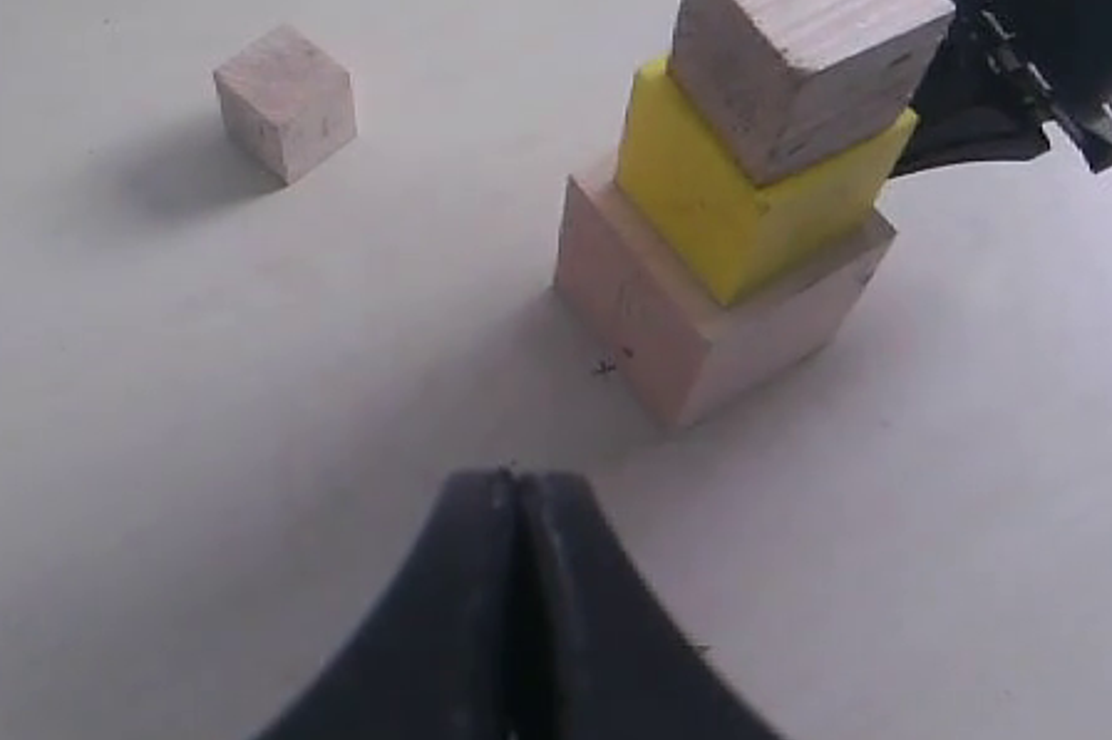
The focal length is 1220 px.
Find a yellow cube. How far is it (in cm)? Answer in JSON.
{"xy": [735, 232], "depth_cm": 36.1}
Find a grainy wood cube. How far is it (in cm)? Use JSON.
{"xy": [284, 93], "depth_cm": 47.6}
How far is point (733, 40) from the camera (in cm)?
32.2
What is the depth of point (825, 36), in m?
0.310
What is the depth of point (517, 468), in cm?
44.4
